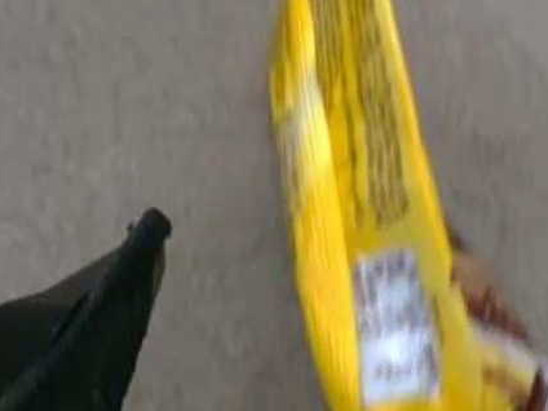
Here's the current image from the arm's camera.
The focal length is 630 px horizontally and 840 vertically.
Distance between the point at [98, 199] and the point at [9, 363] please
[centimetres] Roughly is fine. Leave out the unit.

11

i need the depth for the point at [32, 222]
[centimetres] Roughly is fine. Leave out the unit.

19

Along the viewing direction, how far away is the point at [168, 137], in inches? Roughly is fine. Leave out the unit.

8

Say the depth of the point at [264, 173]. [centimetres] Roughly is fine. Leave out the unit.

21

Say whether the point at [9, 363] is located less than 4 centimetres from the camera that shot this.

No.

